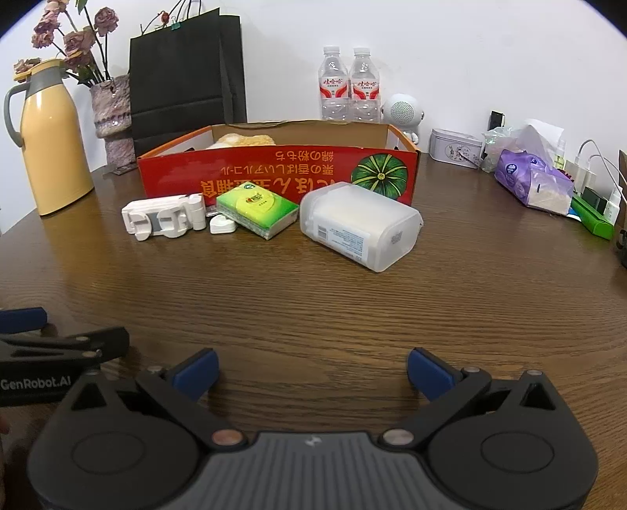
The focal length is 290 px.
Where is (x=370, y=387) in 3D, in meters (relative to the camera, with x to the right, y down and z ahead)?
(0.028, 0.055, 0.144)

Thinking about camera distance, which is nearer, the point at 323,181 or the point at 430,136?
the point at 323,181

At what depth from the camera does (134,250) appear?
25.4 cm

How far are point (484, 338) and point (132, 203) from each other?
35.7 centimetres

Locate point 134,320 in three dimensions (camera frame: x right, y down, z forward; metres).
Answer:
(-0.129, 0.027, 0.179)

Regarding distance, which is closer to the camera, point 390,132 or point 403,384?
point 403,384

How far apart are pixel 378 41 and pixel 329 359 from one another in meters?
0.627

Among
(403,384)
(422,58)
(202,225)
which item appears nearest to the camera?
(403,384)

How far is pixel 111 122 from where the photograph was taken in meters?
0.485

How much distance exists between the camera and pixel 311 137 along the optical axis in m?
0.462

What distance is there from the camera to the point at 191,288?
20.7cm

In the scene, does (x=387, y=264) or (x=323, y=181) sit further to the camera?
(x=323, y=181)

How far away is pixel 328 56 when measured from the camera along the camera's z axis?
18.08 inches

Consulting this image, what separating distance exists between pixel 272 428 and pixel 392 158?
25.9 centimetres

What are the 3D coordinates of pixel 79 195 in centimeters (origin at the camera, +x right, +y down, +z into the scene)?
(-45.7, -16.7, 40.8)

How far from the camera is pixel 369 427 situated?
126mm

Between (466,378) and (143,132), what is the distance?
2.339 feet

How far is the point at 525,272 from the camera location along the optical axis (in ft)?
0.733

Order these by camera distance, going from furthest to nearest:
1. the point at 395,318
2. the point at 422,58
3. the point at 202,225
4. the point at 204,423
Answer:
the point at 422,58 → the point at 202,225 → the point at 395,318 → the point at 204,423

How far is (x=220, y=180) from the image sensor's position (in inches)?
11.82

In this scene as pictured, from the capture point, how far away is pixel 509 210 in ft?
1.126

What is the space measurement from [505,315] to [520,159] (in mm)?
367

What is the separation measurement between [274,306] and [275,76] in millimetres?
576
